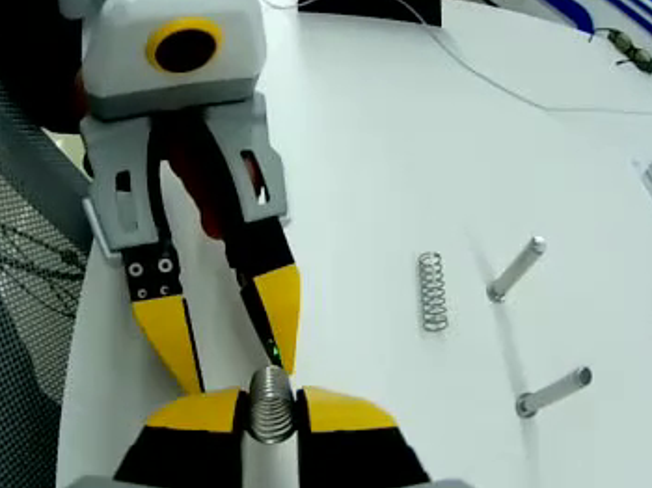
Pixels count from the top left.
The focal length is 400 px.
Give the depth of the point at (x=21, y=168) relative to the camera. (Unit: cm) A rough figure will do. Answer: Estimated at 20 cm.
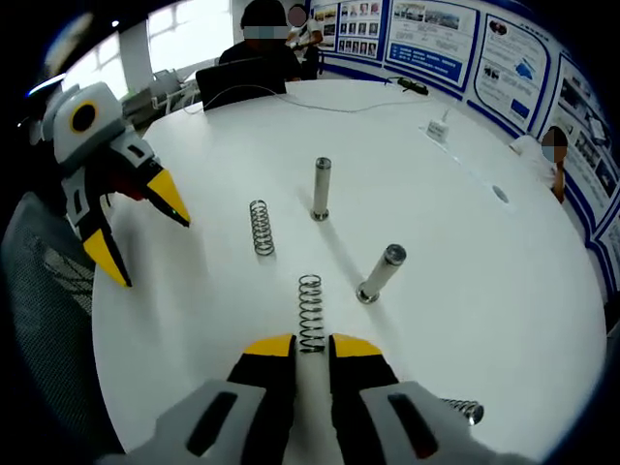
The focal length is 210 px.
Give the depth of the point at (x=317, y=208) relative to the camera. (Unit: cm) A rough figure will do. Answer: Estimated at 17 cm.
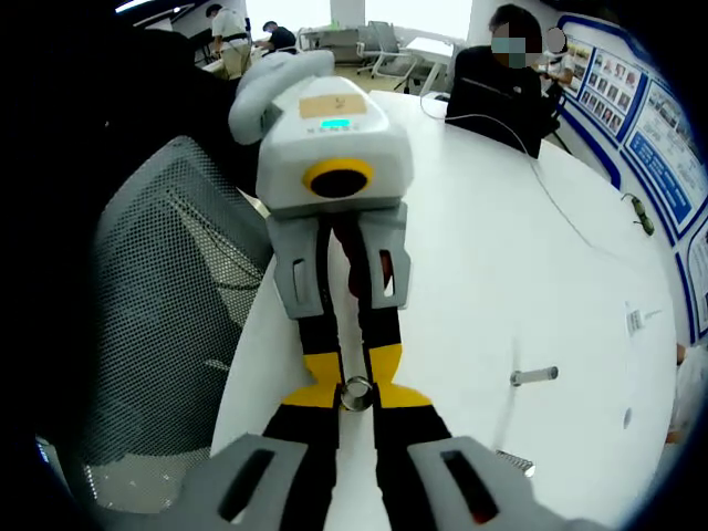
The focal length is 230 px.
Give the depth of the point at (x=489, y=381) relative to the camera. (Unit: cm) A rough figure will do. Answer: Estimated at 18 cm.
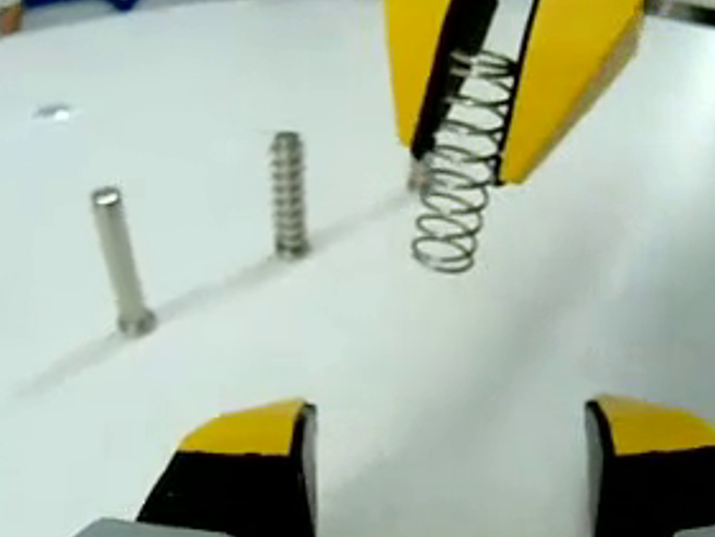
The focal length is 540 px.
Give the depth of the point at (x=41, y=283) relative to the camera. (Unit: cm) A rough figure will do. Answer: Estimated at 22 cm.
